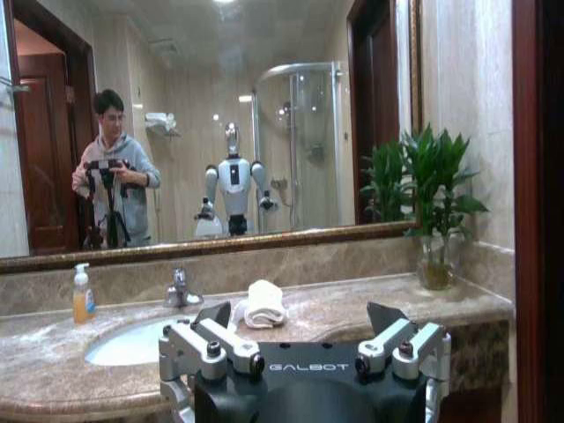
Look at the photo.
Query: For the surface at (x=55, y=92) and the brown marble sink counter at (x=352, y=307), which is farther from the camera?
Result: The surface at (x=55, y=92).
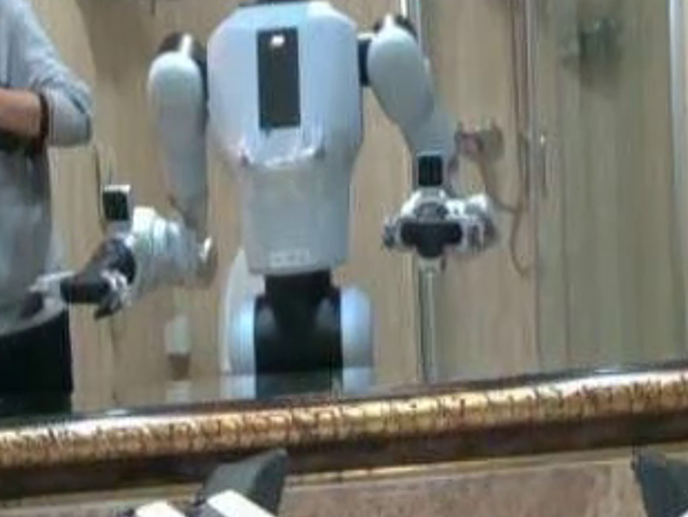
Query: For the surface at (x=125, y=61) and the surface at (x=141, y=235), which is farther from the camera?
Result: The surface at (x=125, y=61).
